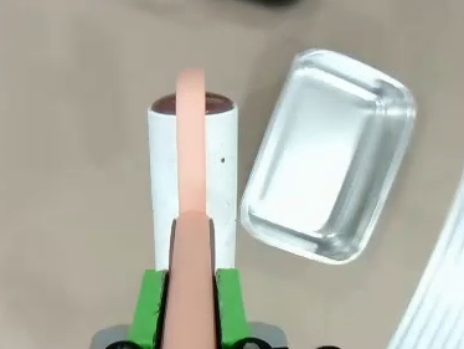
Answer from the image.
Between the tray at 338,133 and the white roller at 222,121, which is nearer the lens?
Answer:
the white roller
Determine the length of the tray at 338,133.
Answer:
0.188 m
